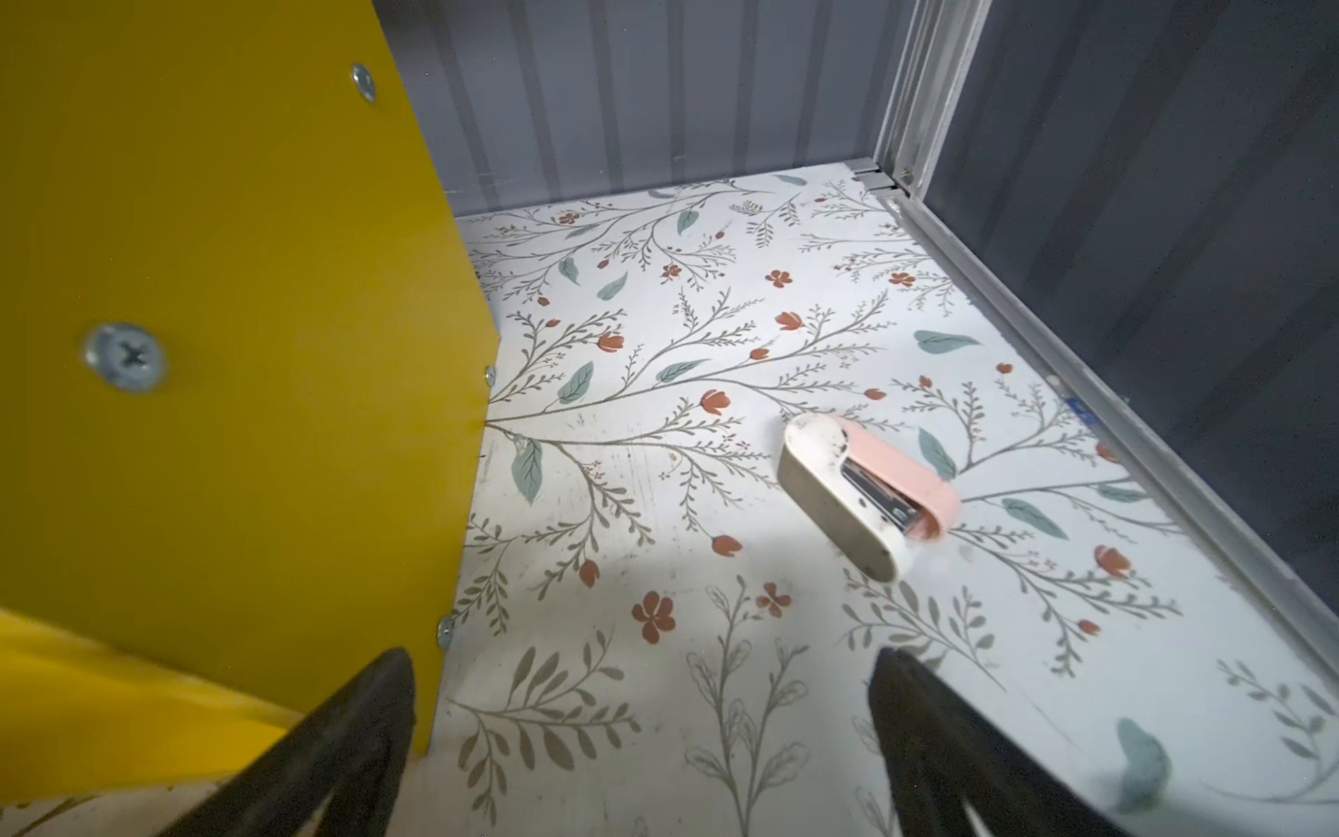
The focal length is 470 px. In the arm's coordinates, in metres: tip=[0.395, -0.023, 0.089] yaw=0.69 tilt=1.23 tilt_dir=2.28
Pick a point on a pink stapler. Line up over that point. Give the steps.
Pink stapler: pixel (876, 501)
Going straight down, the gripper lands at: (665, 757)
Gap right in the image: about 0.083 m
Gap up in the image: about 0.073 m
Image right, in the arm's axes = (cos(yaw), sin(yaw)) = (cos(0.69), sin(0.69)) = (0.771, 0.637)
Image up, in the arm's axes = (-sin(yaw), cos(yaw)) = (-0.637, 0.771)
Move = gap right * image right + gap up * image up = 0.083 * (0.771, 0.637) + 0.073 * (-0.637, 0.771) = (0.017, 0.109) m
Target = tip + move = (0.395, -0.023) + (0.017, 0.109) = (0.412, 0.086) m
Length of the move = sqrt(0.017^2 + 0.109^2) = 0.110 m
Already lined up (within 0.02 m)? 0.110 >= 0.02, so no
